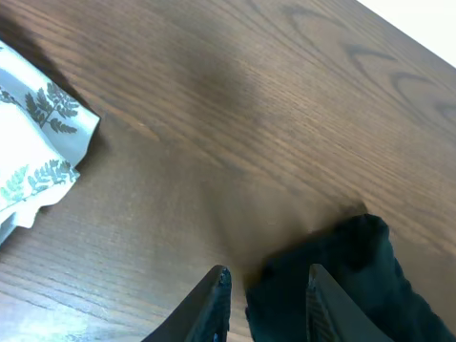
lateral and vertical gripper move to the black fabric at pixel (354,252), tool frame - 10.7 centimeters to the right, 17.3 centimeters down
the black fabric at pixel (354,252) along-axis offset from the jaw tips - 21.2 centimeters
